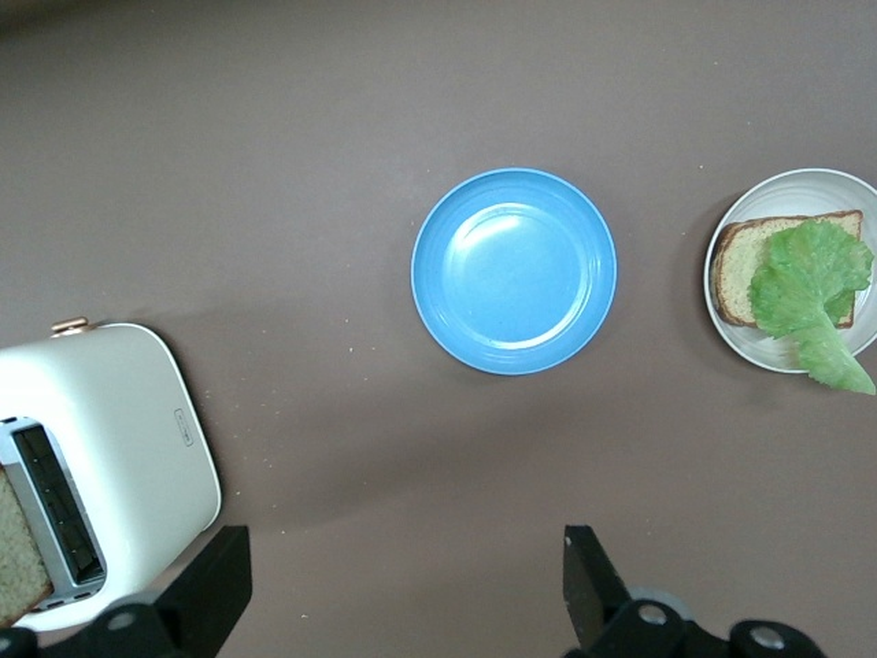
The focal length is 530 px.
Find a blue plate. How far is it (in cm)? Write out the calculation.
Location: (513, 263)
Edges: (513, 169), (513, 374)
Size in the image = 374 - 169 = 205 px
Actual size: about 19.9 cm
Distance = focal length * actual size / size in the image = 530 * 19.9 / 205 = 51.4 cm
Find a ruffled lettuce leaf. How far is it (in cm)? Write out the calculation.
Location: (814, 267)
Edges: (811, 220), (812, 377)
Size in the image = sqrt((812 - 811)^2 + (377 - 220)^2) = 157 px
Actual size: about 15.0 cm
Distance = focal length * actual size / size in the image = 530 * 15.0 / 157 = 50.6 cm
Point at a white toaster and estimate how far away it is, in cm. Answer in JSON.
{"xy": [104, 455], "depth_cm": 40.2}
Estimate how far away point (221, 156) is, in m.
0.520
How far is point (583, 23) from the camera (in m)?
0.506
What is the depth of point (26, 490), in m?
0.400
